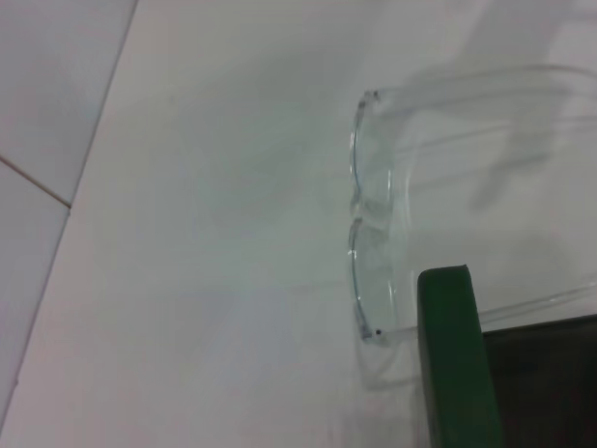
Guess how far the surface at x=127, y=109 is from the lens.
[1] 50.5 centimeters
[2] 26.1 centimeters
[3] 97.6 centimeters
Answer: 1
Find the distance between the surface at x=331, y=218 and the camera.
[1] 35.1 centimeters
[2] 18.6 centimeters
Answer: 1
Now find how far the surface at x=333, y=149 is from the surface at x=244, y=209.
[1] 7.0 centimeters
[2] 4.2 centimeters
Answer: 1
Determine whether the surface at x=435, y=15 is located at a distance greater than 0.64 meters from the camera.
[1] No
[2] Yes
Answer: 1
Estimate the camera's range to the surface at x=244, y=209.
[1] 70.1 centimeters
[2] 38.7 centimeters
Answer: 2
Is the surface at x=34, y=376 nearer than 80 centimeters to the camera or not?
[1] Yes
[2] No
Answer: 1
